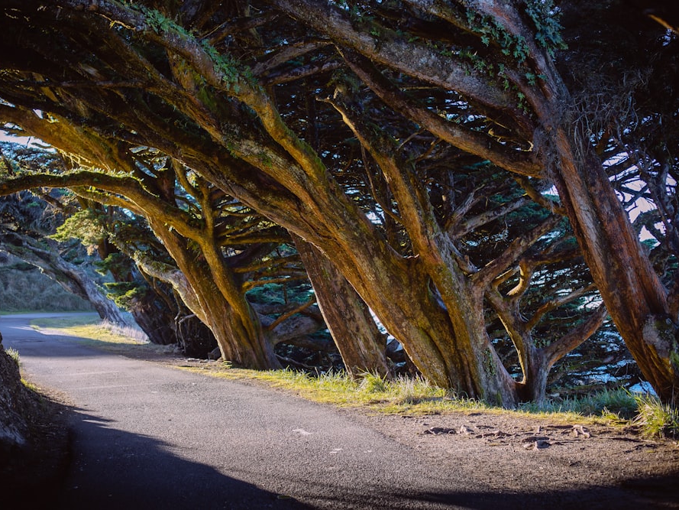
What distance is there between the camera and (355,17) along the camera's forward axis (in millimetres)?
5450

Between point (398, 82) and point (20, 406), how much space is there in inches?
232

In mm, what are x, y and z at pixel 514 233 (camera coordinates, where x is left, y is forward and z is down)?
(-4029, 11972, -493)

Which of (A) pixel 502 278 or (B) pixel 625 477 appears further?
(A) pixel 502 278

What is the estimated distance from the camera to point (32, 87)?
722 centimetres

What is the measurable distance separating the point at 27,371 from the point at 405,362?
8511 mm

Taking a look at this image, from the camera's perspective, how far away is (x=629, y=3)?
2329mm

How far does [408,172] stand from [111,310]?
22.7m

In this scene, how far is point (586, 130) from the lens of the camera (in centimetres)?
546

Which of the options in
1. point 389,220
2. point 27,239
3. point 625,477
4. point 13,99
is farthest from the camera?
point 27,239

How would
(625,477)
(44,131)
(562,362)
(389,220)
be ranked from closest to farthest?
1. (625,477)
2. (44,131)
3. (389,220)
4. (562,362)

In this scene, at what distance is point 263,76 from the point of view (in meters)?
7.19

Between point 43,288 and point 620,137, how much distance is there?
52.1 m

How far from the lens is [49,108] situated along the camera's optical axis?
6.95m

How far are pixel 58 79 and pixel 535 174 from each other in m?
5.91

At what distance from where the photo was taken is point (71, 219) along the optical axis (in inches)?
481

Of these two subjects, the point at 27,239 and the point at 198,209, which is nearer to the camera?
the point at 198,209

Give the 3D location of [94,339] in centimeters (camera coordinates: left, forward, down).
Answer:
(1003, 2115, 344)

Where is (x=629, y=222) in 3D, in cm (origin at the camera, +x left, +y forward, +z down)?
(-304, 545, -34)

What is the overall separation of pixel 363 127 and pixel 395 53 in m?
2.15

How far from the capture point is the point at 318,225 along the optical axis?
24.5 feet

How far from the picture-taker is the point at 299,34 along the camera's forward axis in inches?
319

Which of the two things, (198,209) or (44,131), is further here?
(198,209)
